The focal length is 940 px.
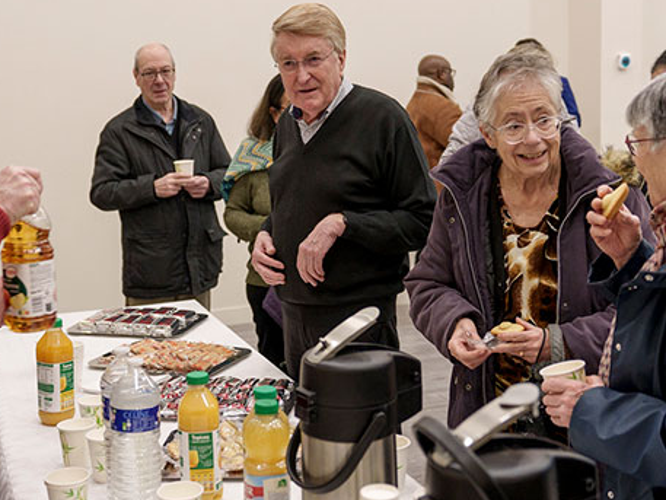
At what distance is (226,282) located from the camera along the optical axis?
596 centimetres

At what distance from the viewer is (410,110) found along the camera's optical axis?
5.51 metres

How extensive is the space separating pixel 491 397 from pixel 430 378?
8.49ft

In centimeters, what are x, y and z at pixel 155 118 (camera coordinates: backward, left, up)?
(-408, 78, 57)

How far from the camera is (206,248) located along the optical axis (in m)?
4.11

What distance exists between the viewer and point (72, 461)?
1.83 metres

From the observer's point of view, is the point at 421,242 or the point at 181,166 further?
the point at 181,166

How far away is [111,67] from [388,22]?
187 centimetres

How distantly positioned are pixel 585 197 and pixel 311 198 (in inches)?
32.9

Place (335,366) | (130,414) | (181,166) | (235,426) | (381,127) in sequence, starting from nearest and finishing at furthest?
(335,366) → (130,414) → (235,426) → (381,127) → (181,166)

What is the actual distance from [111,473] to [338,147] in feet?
4.06

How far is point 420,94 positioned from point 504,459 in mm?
4689

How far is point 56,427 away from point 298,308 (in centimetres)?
82

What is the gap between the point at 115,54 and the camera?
553 centimetres

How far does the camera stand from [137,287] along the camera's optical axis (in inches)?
160

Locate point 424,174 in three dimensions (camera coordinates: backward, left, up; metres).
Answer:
(-2.64, -0.25, 0.21)

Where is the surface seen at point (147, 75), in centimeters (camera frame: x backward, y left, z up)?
(-401, 80, 75)

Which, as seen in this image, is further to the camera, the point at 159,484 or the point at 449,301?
the point at 449,301

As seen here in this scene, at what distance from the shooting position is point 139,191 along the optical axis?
12.9ft

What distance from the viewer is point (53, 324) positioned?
7.19 feet

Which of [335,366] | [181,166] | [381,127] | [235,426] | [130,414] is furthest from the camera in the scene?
[181,166]

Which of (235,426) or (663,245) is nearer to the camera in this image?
(663,245)

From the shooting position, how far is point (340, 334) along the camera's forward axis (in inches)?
51.8
